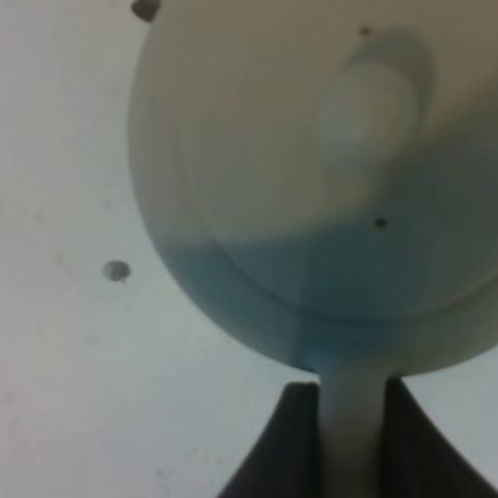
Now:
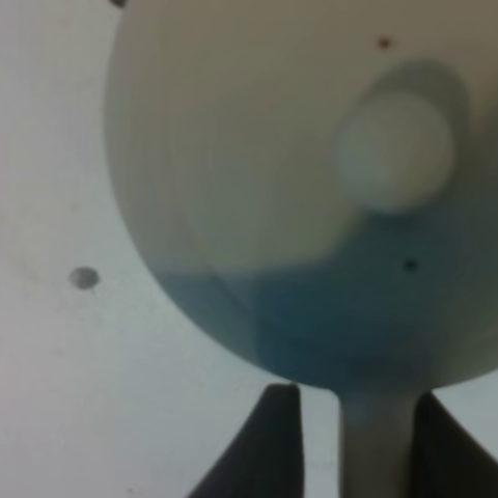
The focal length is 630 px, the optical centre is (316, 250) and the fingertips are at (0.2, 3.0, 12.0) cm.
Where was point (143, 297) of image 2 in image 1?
[170, 288]
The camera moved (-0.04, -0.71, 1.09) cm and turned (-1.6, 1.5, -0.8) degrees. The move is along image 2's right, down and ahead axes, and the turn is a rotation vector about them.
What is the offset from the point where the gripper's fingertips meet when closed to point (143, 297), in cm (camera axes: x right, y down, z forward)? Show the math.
Match in image 1: (170, 288)
Lens distortion: small
Without the rotation = (170, 288) rotated by (1.6, -1.5, 0.8) degrees = (152, 268)
Shift in y = 268 - 297 = -29 px
Pixels from centre = 268 - 250 = 18 px
Depth = (focal length · move down - pixels from centre · move ahead) / shift = (630 · (-0.71) - 18 · 1.09) / (-29) = (-447.3 - 19.62) / (-29) = -466.92 / (-29) = 16.1 cm
Right of the camera = (x - centre x) · depth / focal length = (143 - 316) · 16.1 / 630 = -4.4 cm
Down from the camera = (y - centre y) · depth / focal length = (297 - 250) · 16.1 / 630 = 1.2 cm
Offset = (right, down, depth) - fingertips = (-4.4, 1.2, 16.1) - (0.2, 3.0, 12.0) = (-4.6, -1.8, 4.1) cm
If I closed now, would that point be between the fingertips? no
